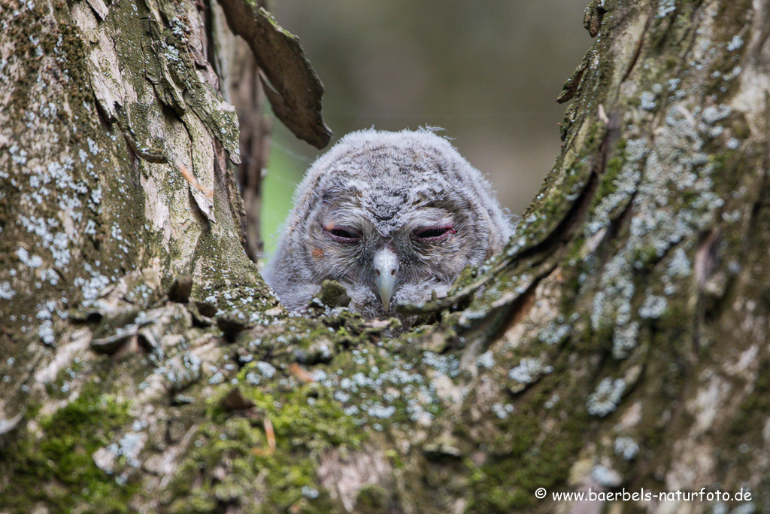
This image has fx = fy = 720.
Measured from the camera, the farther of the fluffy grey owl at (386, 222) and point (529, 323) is the fluffy grey owl at (386, 222).
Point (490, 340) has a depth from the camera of 0.143 meters.
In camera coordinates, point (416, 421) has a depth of 0.137 meters.
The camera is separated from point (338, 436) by 0.135 meters.
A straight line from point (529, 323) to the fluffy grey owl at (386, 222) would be 0.125 meters long.
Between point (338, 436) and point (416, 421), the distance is 0.015 meters.
